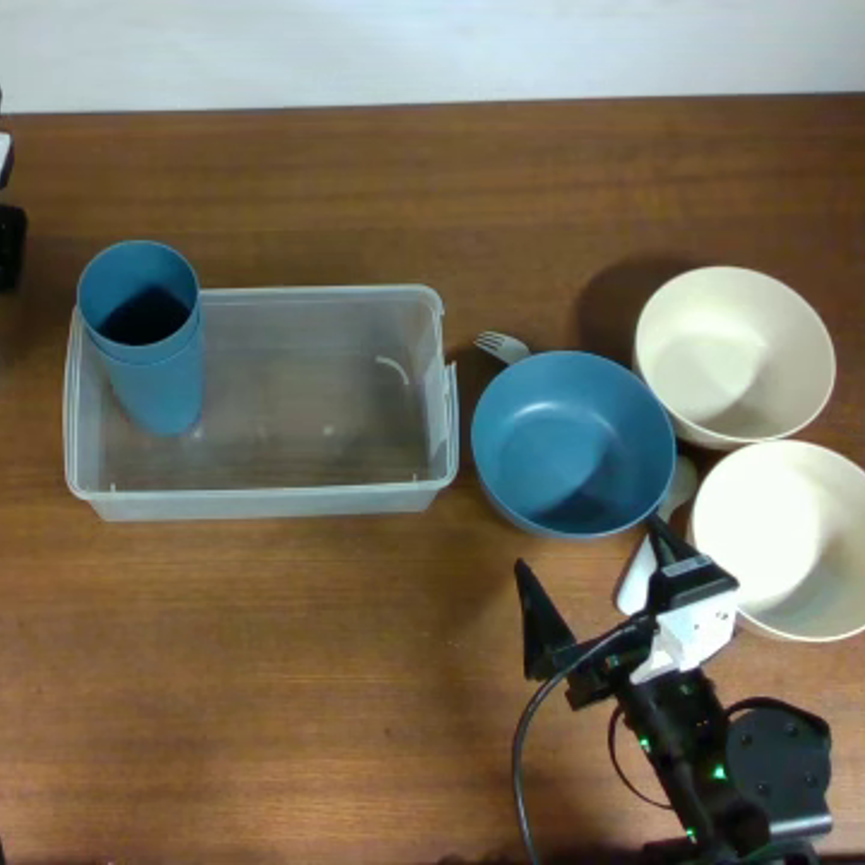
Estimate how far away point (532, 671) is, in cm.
72.9
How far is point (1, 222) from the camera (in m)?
0.77
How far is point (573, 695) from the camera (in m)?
0.73
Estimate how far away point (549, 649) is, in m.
0.69
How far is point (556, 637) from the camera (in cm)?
69.6
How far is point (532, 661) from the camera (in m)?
0.73
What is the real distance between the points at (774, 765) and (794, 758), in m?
0.01
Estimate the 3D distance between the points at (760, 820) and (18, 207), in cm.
60.3
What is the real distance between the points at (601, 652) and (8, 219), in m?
0.49
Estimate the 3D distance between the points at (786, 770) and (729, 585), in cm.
15.1
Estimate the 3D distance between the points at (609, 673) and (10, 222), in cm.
50.1
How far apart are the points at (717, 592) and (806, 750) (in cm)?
13.9
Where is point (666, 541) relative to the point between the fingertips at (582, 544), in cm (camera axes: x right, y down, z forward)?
5.3, -0.3, -1.5
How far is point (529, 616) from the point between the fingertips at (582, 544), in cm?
6.5
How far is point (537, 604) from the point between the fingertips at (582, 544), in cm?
7.2
